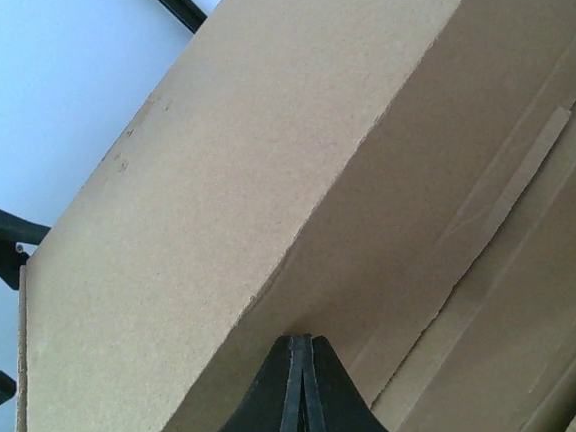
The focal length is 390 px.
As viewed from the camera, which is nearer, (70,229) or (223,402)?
(223,402)

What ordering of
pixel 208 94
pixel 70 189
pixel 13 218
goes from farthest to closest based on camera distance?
pixel 70 189
pixel 13 218
pixel 208 94

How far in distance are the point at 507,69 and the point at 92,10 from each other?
0.621 m

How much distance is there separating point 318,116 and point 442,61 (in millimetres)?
33

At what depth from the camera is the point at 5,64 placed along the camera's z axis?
0.528 meters

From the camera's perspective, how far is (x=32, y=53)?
1.766 feet

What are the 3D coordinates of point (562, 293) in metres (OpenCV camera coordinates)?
(0.104, 0.029, 0.144)

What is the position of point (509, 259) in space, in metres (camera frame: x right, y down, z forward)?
(0.070, 0.014, 0.121)

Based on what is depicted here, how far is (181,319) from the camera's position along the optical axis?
0.100m

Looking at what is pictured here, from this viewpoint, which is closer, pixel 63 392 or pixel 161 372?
pixel 161 372

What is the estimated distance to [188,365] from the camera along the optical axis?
90mm

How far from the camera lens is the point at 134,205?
155mm

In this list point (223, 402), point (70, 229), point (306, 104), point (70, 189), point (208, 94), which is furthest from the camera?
point (70, 189)

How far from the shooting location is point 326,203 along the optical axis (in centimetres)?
8.9

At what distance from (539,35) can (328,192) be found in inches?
2.84

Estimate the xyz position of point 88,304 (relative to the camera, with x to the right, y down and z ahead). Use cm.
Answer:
(-7.0, 3.1, 13.7)

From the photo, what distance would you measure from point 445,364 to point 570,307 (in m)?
0.071

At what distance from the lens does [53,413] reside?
11.7 centimetres

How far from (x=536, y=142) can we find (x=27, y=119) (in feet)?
2.107

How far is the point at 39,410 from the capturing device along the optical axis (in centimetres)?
12.3

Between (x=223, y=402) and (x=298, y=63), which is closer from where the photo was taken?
(x=223, y=402)

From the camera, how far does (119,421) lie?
0.096 meters

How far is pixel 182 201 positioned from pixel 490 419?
0.144 metres
